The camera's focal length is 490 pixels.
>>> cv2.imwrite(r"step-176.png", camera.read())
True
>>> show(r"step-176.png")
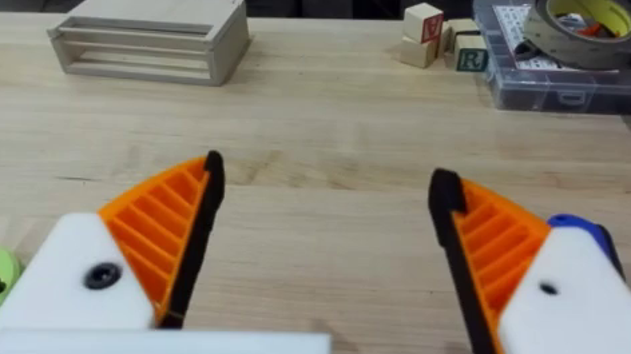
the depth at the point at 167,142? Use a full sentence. The range from the camera to the point at 167,142 is 45cm.
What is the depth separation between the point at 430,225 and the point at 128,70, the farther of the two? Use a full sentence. The point at 128,70 sits deeper in the scene than the point at 430,225, by 16cm.
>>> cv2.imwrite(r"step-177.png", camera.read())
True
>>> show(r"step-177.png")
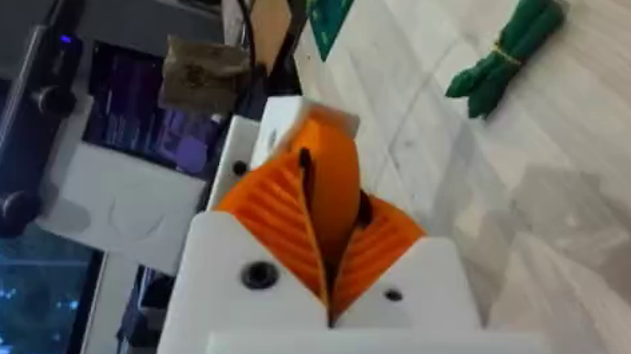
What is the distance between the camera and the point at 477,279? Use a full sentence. Looking through the camera, the point at 477,279 is about 34cm away.
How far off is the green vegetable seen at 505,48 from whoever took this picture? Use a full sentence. The green vegetable seen at 505,48 appears at a camera distance of 33cm.
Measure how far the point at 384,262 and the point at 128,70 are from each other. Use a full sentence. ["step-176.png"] Going straight from the point at 384,262 to the point at 128,70 covers 36cm.
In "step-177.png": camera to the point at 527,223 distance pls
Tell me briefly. The point at 527,223 is at a depth of 31cm.
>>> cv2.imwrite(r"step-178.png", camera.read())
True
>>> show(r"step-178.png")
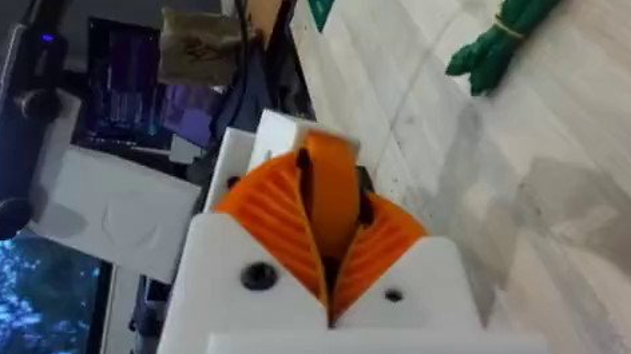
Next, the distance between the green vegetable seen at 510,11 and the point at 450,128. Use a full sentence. The point at 450,128 lies at a distance from the green vegetable seen at 510,11 of about 11cm.
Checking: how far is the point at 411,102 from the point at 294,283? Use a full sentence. Measured in 3D, the distance from the point at 411,102 to the point at 294,283 is 34cm.
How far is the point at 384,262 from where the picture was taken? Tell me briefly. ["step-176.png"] The point at 384,262 appears at a camera distance of 35cm.
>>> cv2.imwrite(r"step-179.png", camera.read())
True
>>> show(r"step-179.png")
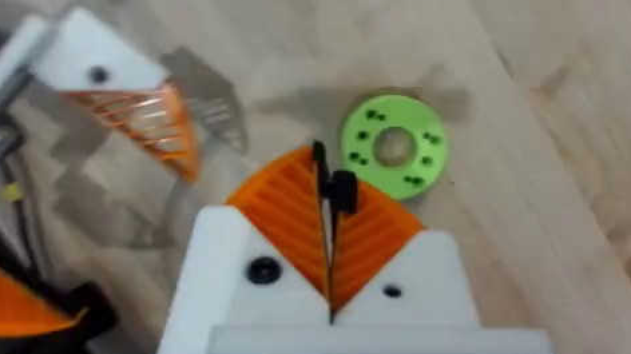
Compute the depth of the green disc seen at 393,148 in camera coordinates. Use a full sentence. The distance from the camera to the green disc seen at 393,148 is 42cm.
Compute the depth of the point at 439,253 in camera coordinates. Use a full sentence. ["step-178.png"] The point at 439,253 has a depth from the camera of 16cm.
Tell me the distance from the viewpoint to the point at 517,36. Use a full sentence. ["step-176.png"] From the look of it, the point at 517,36 is 51cm from the camera.
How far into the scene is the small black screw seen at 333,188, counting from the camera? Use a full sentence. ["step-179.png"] The z-distance from the camera to the small black screw seen at 333,188 is 18cm.
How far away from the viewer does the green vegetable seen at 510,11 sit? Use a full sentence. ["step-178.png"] The camera is separated from the green vegetable seen at 510,11 by 31cm.
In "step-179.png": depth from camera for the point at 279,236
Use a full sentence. The z-distance from the camera to the point at 279,236 is 16cm.
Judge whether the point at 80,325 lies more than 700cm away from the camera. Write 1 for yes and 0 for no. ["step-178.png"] 0
